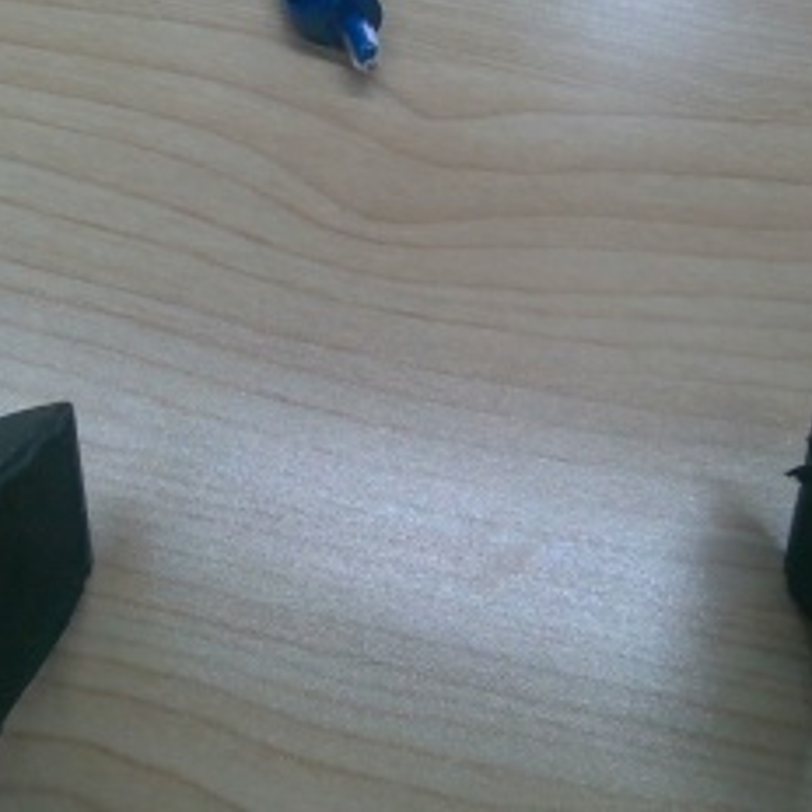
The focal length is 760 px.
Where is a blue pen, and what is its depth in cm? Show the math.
Location: (348, 26)
Edge pixels: (295, 21), (379, 21)
Apparent span = 379 − 295 = 84 px
Real span ≈ 1.6 cm
Distance from the camera = focal length × real span / apparent span = 760 × 1.6 / 84 = 14.5 cm
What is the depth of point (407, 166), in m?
0.131
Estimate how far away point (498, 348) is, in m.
0.115
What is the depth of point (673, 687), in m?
0.094
